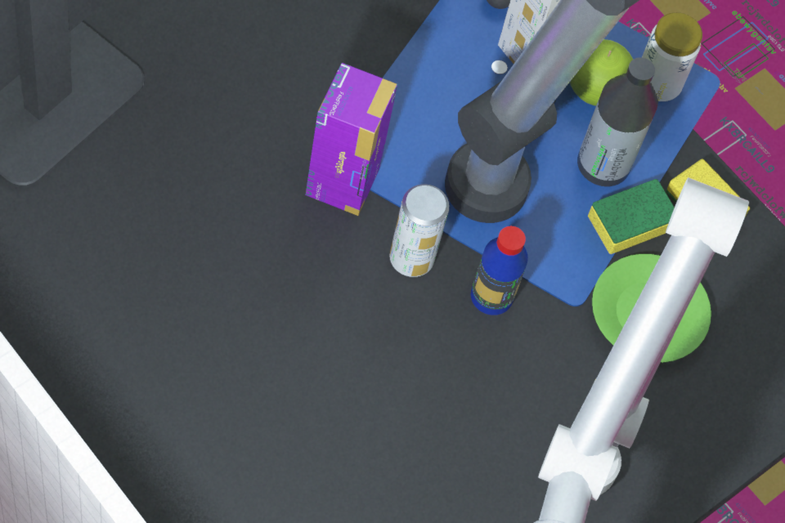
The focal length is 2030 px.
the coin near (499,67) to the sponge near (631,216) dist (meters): 0.3
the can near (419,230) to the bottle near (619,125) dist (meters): 0.3
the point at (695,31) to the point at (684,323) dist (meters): 0.4
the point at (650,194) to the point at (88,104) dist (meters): 0.7
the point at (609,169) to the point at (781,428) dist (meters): 0.4
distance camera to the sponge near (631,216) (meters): 2.4
